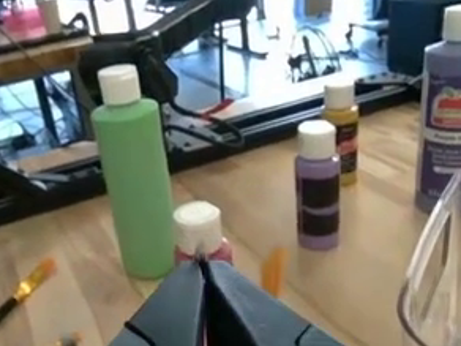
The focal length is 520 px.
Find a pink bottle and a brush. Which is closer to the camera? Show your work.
Pink bottle: pixel (201, 237), depth ≈ 28.8 cm
Brush: pixel (43, 272), depth ≈ 43.5 cm
Compare the depths: 28.8 < 43.5
Closer to the camera: pink bottle
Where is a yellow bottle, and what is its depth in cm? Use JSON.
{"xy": [341, 86], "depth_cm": 45.9}
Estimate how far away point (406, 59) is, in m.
3.246
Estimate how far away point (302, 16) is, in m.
4.499
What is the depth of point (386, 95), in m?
0.652
